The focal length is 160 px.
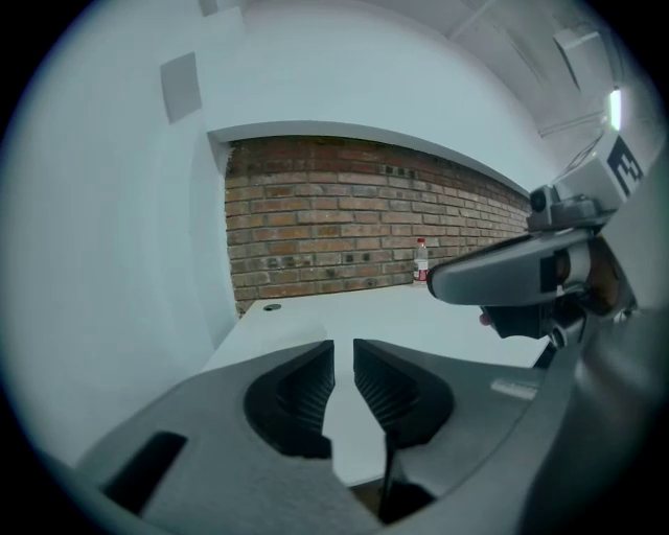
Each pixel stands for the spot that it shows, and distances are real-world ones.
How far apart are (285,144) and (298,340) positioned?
0.720 meters

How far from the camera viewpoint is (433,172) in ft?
2.228

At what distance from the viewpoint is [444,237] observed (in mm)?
740

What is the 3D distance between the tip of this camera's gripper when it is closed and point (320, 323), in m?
0.340

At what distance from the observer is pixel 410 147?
1.924 ft

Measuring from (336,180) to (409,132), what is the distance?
36.6cm

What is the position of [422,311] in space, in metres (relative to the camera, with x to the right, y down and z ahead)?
(0.274, 0.144, 0.451)

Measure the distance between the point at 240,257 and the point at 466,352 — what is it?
76.0cm

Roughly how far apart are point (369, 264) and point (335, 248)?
170 millimetres

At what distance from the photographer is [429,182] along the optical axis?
683 millimetres

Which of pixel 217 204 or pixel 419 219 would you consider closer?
pixel 217 204

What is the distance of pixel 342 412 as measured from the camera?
0.173 m

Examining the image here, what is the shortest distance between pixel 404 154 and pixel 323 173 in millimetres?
420

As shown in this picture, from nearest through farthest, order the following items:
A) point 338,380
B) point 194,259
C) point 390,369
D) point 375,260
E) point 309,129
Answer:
point 390,369, point 338,380, point 194,259, point 309,129, point 375,260

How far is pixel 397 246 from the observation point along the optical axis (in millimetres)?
698

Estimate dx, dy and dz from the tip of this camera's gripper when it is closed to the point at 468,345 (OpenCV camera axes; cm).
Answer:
(28.4, 12.0, 15.4)

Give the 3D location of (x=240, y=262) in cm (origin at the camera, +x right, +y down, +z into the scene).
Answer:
(-38.1, -1.5, 58.0)

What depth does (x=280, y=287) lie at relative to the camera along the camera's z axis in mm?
623

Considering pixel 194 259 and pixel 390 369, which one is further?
pixel 194 259

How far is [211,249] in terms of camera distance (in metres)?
0.472

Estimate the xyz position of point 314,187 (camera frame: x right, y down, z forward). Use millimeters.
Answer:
(-88, -322, 600)

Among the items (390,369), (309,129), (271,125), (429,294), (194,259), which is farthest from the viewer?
(429,294)

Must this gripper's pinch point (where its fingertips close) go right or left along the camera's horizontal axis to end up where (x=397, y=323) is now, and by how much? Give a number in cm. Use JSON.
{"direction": "right", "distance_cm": 16.2}

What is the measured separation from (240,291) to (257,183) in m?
0.446

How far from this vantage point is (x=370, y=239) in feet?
2.203

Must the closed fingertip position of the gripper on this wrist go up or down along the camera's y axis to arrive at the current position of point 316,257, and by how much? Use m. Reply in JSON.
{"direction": "up", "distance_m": 0.090}
